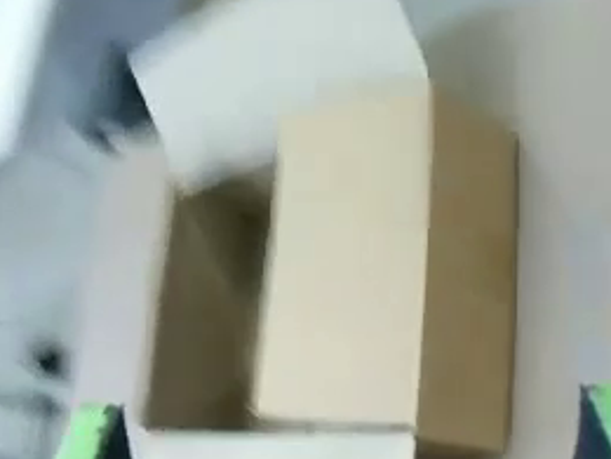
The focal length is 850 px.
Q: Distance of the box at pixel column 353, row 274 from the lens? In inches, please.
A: around 22.9 inches
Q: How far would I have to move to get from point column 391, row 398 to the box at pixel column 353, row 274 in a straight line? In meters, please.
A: around 0.092 meters
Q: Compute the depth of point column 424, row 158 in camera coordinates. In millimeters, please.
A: around 583 millimeters
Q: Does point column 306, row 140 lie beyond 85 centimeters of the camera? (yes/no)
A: no
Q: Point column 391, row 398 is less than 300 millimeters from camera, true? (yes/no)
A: no
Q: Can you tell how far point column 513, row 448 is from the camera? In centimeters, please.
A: around 58.5 centimeters
